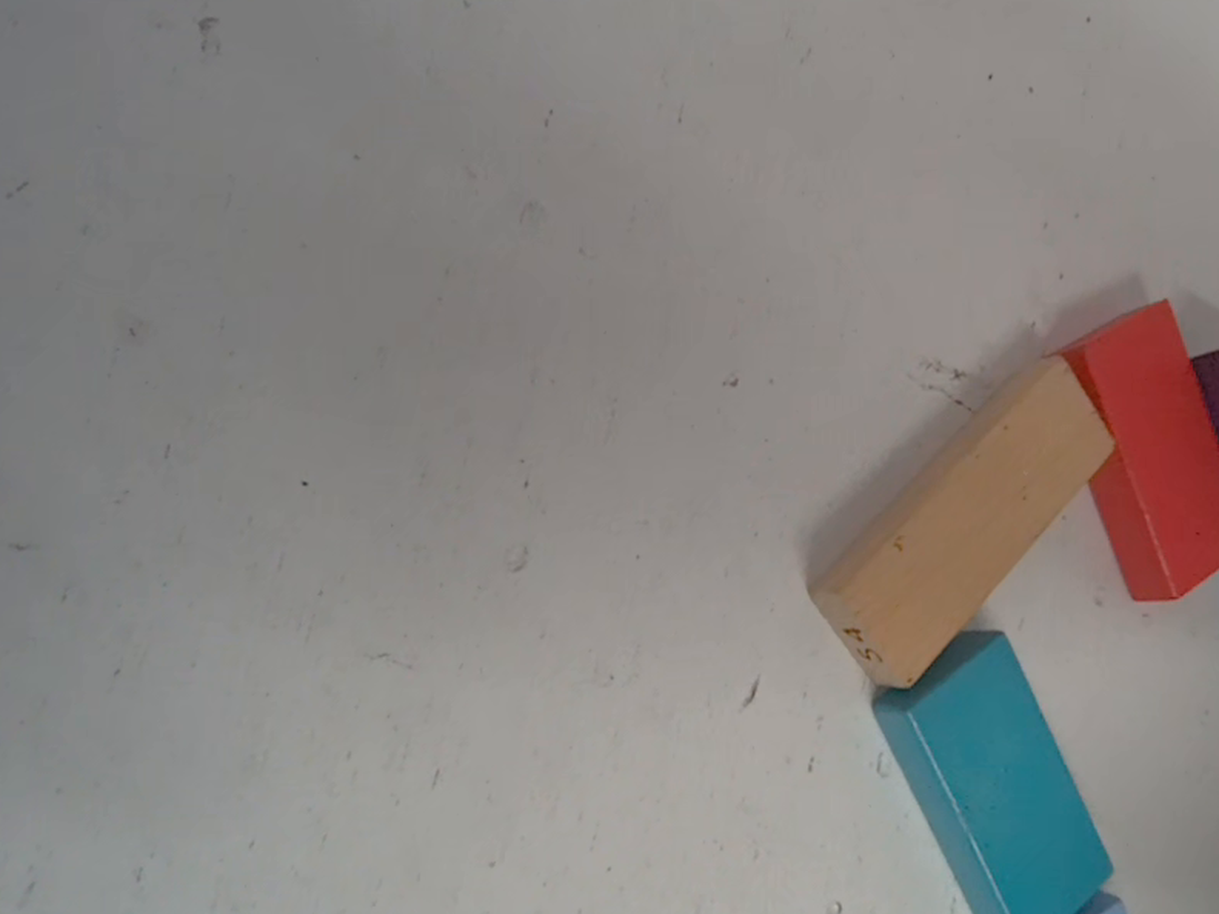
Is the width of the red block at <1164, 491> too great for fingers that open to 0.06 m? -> No.
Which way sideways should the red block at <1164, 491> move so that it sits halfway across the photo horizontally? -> Left.
